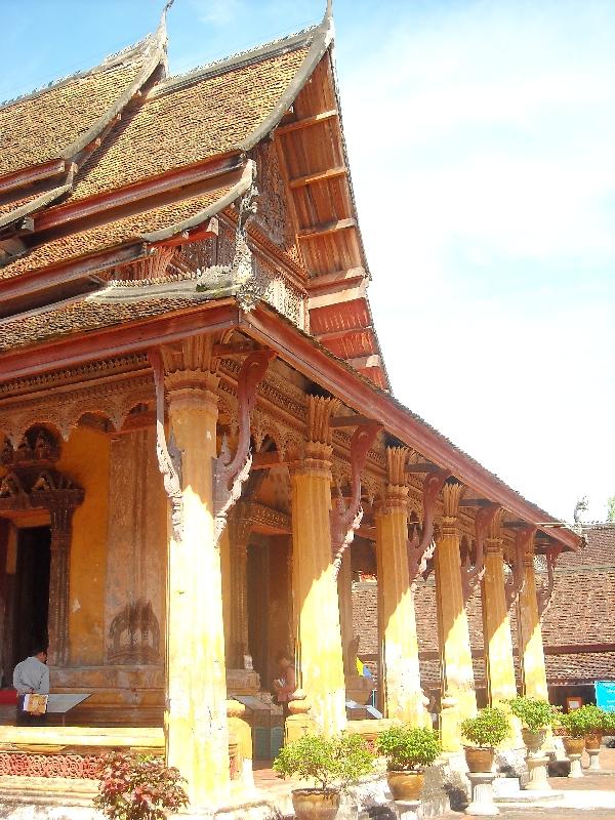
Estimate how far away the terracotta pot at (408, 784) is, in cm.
1035.9
